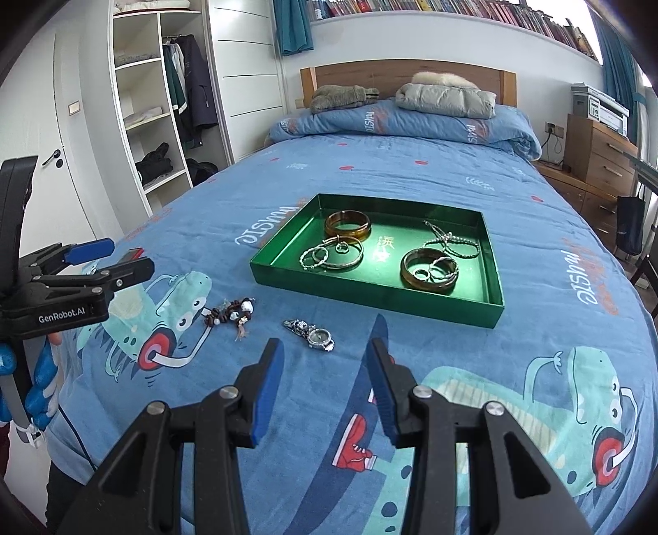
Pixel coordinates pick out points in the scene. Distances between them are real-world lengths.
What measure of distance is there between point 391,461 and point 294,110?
7.409 ft

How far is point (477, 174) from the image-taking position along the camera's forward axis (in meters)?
0.627

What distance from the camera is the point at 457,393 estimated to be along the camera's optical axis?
0.605 ft

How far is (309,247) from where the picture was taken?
374 mm

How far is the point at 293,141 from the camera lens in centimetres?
124.8

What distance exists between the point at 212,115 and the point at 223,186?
36.62 inches

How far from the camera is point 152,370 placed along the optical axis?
242 millimetres

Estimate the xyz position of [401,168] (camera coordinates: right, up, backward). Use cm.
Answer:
(21.9, 31.8, -66.6)

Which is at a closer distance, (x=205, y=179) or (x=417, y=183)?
(x=417, y=183)

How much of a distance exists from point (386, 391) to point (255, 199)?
582 mm

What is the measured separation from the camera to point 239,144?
1.458 meters

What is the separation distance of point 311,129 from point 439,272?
1.317 metres

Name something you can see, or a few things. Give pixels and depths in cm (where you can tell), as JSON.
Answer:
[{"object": "silver watch", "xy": [315, 334], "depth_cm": 25.1}, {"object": "dark beaded bracelet", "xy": [230, 315]}, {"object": "green tray", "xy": [370, 294], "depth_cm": 26.1}]

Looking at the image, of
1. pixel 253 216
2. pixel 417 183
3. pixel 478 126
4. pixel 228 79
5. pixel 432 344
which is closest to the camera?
pixel 432 344

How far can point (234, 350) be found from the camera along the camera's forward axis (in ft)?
0.842

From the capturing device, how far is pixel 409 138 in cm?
106.4

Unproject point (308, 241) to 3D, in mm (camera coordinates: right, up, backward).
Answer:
(-28, 55, -389)

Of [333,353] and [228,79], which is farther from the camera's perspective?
[228,79]
